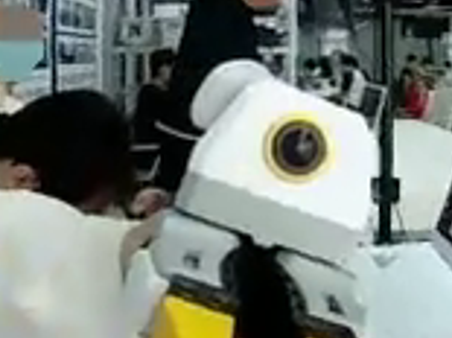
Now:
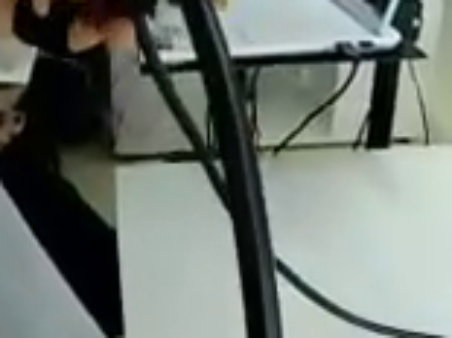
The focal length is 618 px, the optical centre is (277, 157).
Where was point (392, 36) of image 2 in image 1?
out of view
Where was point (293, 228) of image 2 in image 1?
out of view
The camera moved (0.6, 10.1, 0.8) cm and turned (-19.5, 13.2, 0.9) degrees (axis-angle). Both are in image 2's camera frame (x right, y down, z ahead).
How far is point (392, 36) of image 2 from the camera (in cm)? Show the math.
Same point in image 1: out of view, so can't triangulate
Estimated depth ≈ 62.6 cm
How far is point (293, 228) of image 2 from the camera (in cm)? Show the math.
Same point in image 1: out of view, so can't triangulate
Estimated depth ≈ 57.2 cm
